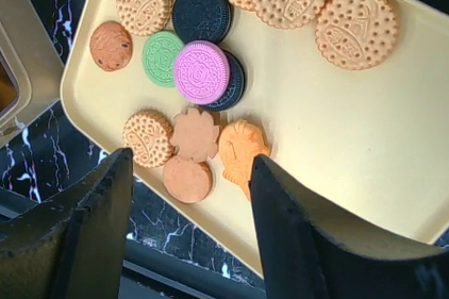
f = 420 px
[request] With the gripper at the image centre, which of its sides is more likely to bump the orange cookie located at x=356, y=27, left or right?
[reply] right
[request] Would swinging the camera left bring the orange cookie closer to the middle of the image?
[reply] no
